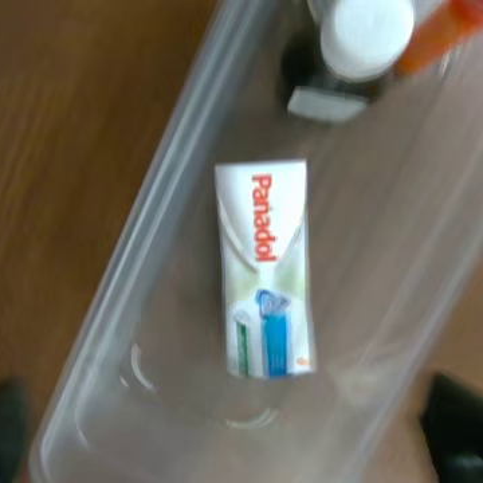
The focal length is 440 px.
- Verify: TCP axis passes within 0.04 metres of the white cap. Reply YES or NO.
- NO
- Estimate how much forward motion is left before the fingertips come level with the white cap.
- ~0.099 metres
